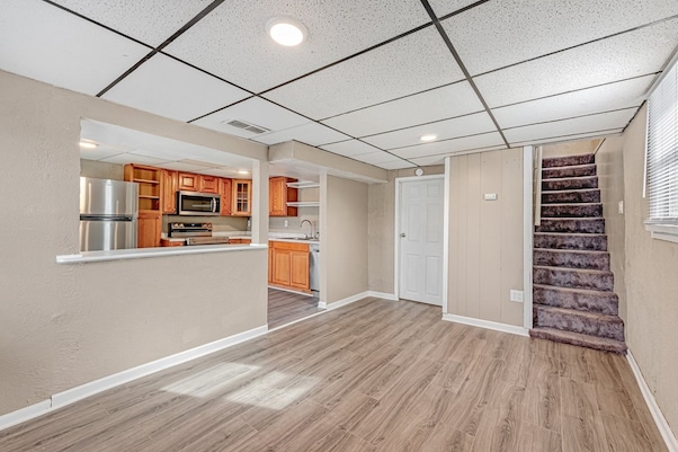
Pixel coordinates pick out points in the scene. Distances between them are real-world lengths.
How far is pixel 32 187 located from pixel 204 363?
74.3 inches

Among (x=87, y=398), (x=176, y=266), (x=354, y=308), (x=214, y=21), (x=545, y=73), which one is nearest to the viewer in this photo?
(x=214, y=21)

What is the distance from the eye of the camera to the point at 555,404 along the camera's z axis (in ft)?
7.11

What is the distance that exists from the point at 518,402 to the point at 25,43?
3.79 metres

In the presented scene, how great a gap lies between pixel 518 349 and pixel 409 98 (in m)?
2.79

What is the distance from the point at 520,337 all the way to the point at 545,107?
8.39 feet

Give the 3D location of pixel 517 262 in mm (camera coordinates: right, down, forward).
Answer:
(2188, 444, 3625)

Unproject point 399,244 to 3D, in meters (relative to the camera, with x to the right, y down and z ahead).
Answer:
(1.05, 0.32, 5.15)

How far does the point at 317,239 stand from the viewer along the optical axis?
5.77 meters

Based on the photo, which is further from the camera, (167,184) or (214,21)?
(167,184)

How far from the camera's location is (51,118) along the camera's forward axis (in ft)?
6.92

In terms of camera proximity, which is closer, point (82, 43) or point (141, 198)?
point (82, 43)

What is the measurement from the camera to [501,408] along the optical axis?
6.95ft

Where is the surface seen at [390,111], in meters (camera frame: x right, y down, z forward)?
(0.42, -0.94, 2.47)

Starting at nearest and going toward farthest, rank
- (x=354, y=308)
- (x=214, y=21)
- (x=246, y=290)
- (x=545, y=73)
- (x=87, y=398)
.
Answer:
1. (x=214, y=21)
2. (x=545, y=73)
3. (x=87, y=398)
4. (x=246, y=290)
5. (x=354, y=308)

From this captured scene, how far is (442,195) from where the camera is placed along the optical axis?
478cm

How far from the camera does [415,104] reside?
2.33 m

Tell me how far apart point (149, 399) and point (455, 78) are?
3.10m

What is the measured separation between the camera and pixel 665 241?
1897 mm

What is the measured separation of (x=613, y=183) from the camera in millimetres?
3521

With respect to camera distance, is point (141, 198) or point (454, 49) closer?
point (454, 49)

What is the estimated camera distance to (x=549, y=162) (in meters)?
5.19

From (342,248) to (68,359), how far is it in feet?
11.2
